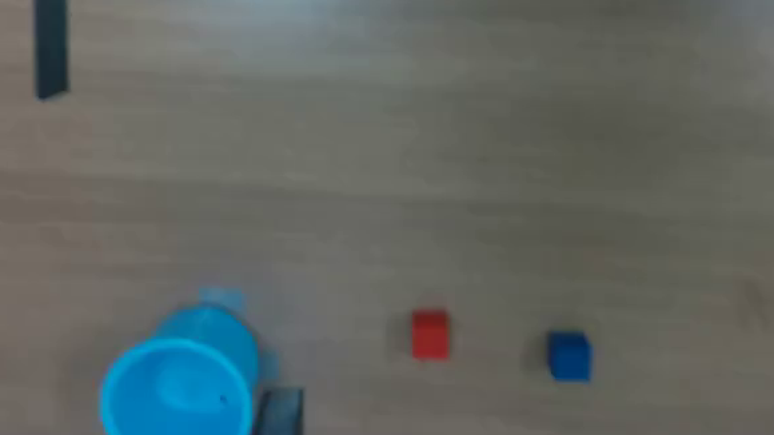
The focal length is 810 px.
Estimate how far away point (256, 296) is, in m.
0.594
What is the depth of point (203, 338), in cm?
53.6
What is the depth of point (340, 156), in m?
0.571
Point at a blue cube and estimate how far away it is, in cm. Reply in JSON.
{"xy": [570, 350], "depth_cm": 56.5}
